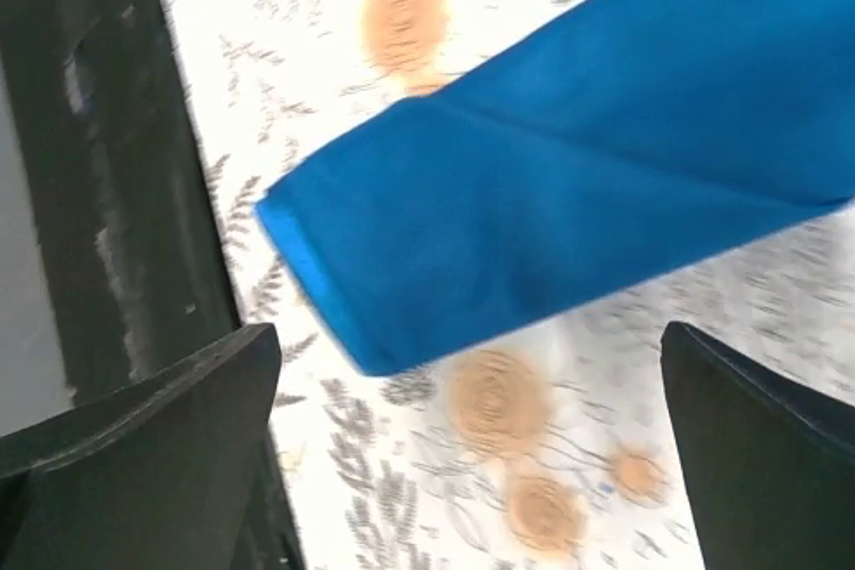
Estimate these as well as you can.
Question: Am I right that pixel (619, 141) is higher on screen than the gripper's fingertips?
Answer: yes

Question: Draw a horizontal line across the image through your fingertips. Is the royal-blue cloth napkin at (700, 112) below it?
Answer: no

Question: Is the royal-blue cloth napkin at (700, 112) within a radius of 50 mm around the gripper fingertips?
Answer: no

